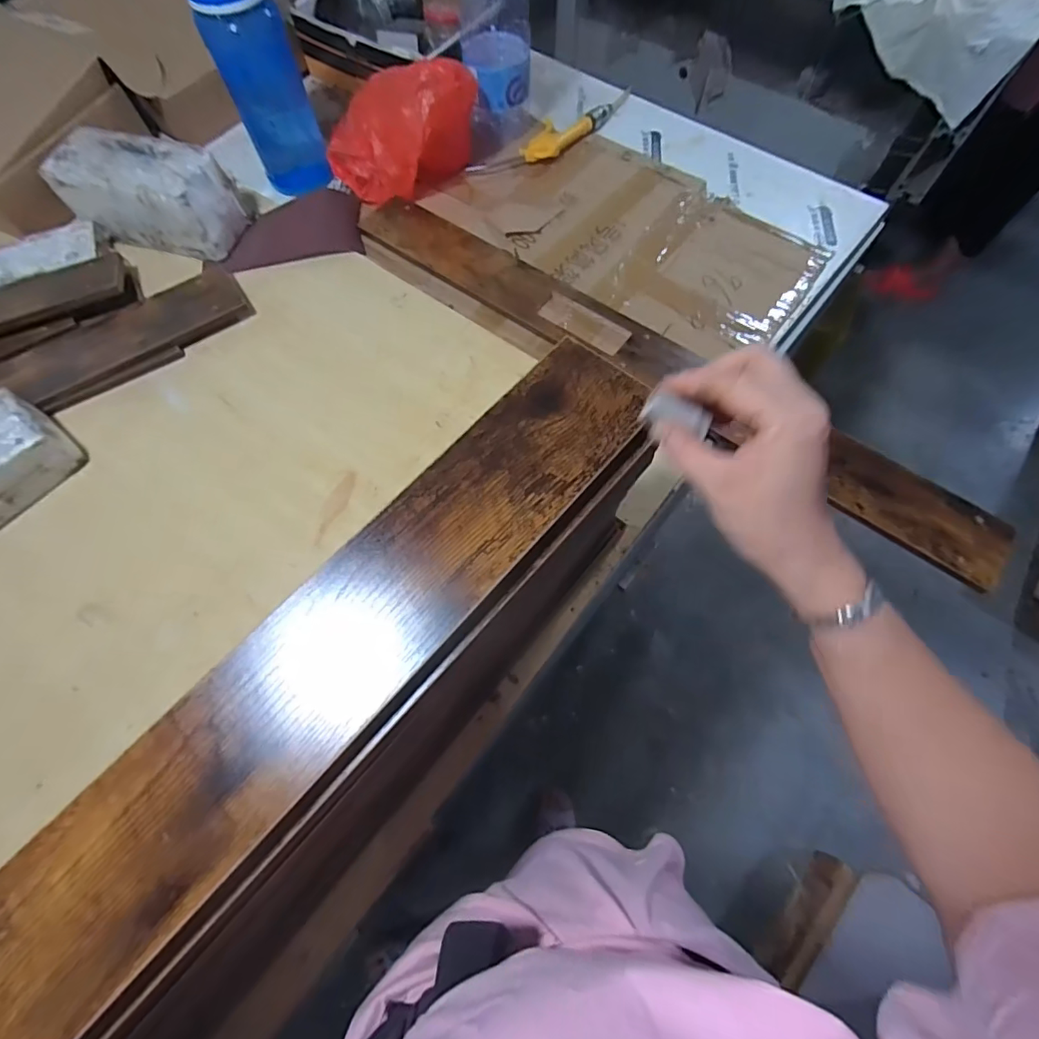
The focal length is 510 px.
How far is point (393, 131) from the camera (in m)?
0.668
